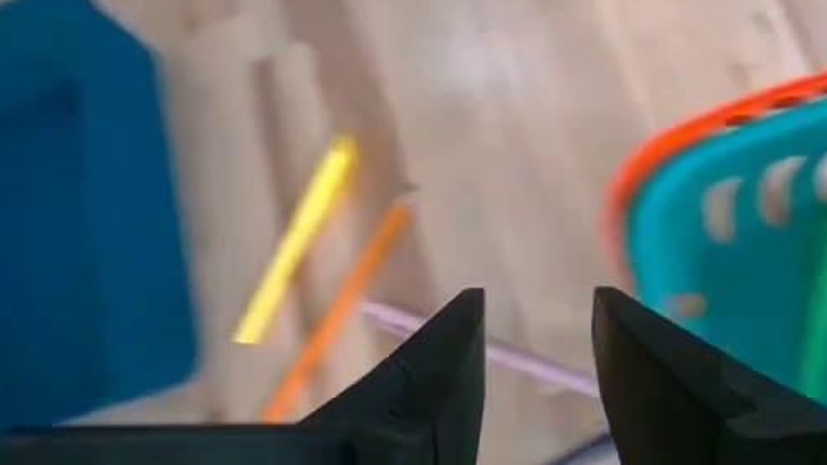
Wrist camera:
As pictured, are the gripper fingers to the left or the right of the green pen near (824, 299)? Left.
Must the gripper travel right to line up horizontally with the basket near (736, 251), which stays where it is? Yes.
